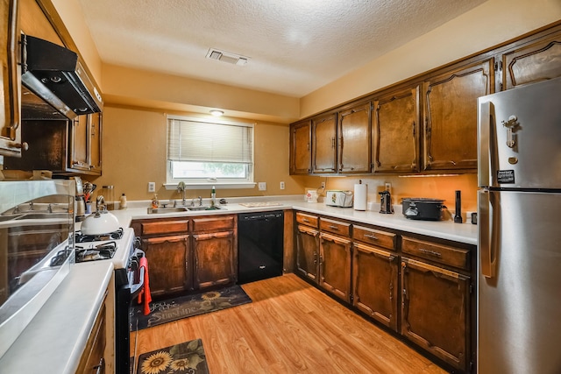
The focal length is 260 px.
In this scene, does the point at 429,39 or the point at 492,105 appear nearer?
the point at 492,105

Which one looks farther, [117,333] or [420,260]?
[420,260]

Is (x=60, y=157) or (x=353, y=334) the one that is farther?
(x=353, y=334)

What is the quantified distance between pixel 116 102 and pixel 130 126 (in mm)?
287

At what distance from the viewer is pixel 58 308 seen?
0.82m

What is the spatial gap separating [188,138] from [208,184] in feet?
2.09

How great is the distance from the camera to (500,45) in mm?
1654

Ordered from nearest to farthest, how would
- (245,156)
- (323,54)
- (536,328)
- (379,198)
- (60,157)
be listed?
(536,328)
(60,157)
(323,54)
(379,198)
(245,156)

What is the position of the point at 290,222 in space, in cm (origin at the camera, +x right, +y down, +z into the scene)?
(13, 45, 326)

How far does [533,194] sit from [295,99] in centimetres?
297

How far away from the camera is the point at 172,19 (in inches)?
75.6

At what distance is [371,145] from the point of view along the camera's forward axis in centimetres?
261

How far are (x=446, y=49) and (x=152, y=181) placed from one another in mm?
3202

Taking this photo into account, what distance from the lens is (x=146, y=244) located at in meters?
2.51

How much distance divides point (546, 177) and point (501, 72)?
0.89 m

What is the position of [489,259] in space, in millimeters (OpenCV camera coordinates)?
(1105, 385, 1352)

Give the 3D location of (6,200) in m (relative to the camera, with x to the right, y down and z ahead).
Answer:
(-0.65, 0.03, 0.61)

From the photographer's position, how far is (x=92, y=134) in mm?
2352

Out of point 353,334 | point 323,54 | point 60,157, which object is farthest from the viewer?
point 323,54

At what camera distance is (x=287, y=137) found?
398 cm

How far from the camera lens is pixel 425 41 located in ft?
6.89

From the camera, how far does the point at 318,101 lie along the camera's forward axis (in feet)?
11.0

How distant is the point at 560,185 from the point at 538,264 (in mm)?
371
